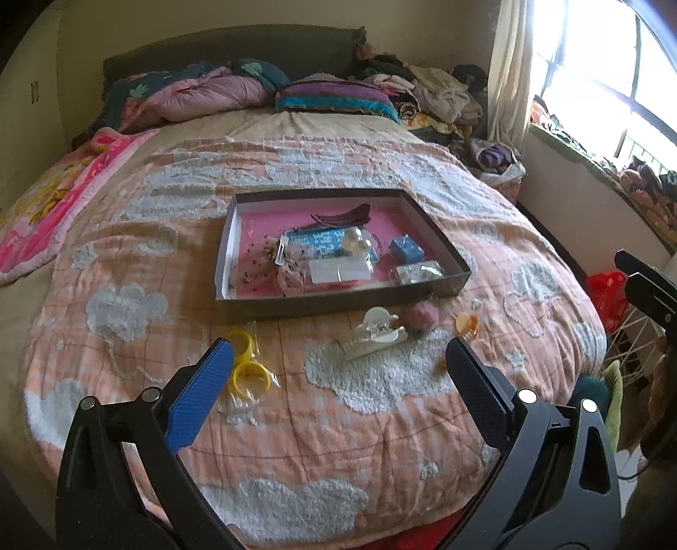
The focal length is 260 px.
how far apart the dark red hair clip at [345, 215] and point [135, 359]
Answer in millimeters. Just the number.
Answer:
361
Can you tell how far the shallow grey box at [237, 253] is from the camera? Answer in millimeters. Just the number.
Answer:
339
In the actual world, the pink fuzzy ball at [418, 317] is how far from the small blue box at [405, 248]? Answer in millimeters. Just the number.
Answer:
109
The shallow grey box at [237, 253] from point [456, 168], distance? Answer in millimeters. Just the number.
Answer:
703
What's the depth of the orange clip at [467, 324] in this frame? Answer in millimeters. Just the number.
Answer:
285
What's the depth to point [460, 78]? Answer in millimeters. Just the number.
Answer:
1508
Is the dark red hair clip at [345, 215] or point [456, 168] the nearer one?
Answer:
dark red hair clip at [345, 215]
